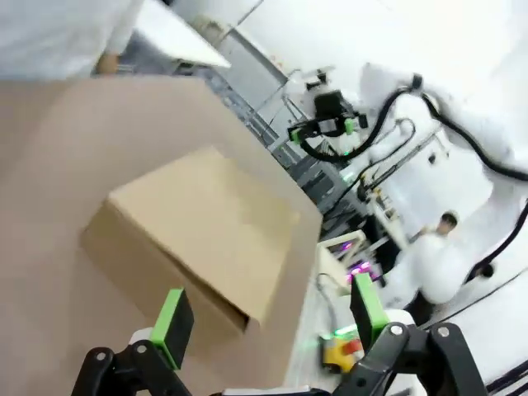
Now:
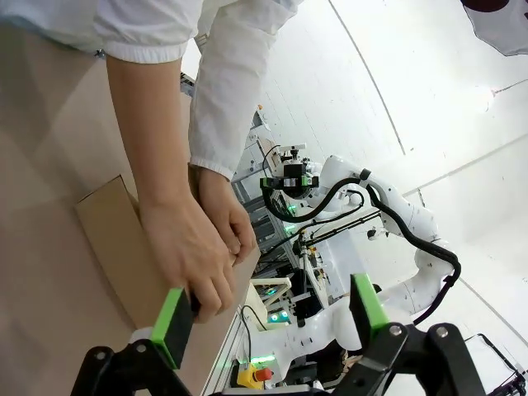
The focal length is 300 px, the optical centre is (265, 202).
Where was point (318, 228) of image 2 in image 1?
[377, 168]
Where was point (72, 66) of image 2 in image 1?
[41, 94]
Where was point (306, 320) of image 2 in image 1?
[386, 276]
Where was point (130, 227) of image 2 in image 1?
[135, 248]
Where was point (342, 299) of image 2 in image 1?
[419, 244]
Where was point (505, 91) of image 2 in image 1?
out of view
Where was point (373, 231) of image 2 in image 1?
[433, 157]
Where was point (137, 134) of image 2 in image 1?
moved
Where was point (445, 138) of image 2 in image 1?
[475, 44]
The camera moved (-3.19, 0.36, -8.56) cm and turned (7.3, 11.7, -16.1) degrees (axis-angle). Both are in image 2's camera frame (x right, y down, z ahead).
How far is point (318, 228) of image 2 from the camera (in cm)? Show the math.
Match in image 1: (377, 168)
Lens distortion: too large to triangulate
Depth: about 296.9 cm
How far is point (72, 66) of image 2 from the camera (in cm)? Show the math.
Match in image 1: (41, 94)
Lens distortion: too large to triangulate
Depth: about 37.2 cm
